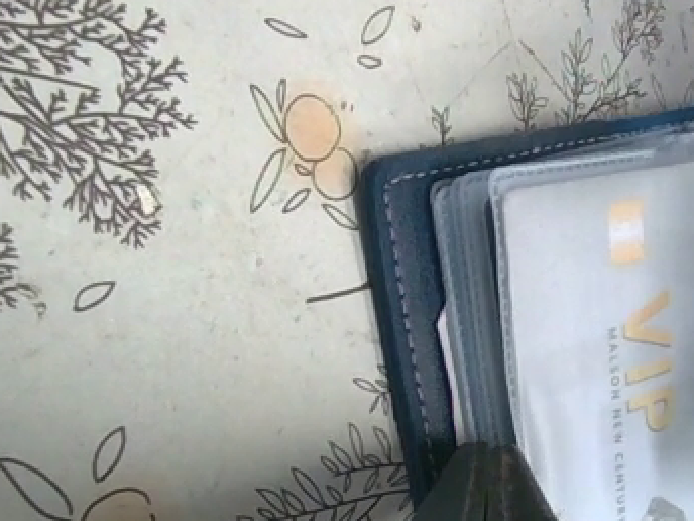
Can you tell how far the spot at (35,51) is from the camera (centimeters)?
Answer: Around 10.8 cm
Which one is closer to the lens, the spot at (31,257) or the spot at (442,261), in this image?
Answer: The spot at (31,257)
Tell me by how much the spot at (511,108) is farther from the camera than the spot at (216,386). (Unit: centimeters)
Answer: Around 4.1 cm
What is the true 3D distance from the spot at (660,477) to the spot at (511,108) (centimeters)?
Answer: Around 7.8 cm
For the spot at (138,342) and the spot at (660,477), whose distance to the camera is larger?
Answer: The spot at (660,477)
What is the Euclidean distance between the spot at (138,342) and the spot at (216,386) (centimeters)?
Answer: Around 1.3 cm
Can you estimate how far the spot at (31,257) is from the spot at (442,261) (centimeters)?
Answer: Around 6.1 cm
